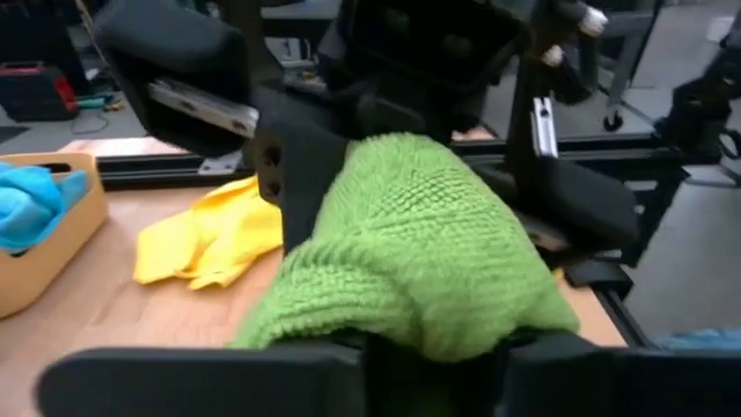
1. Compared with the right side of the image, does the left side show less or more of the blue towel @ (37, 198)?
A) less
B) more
B) more
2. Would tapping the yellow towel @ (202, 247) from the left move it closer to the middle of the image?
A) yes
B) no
A) yes
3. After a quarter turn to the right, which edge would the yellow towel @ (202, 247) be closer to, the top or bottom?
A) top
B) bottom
A) top
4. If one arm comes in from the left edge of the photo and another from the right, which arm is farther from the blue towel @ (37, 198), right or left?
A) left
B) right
B) right
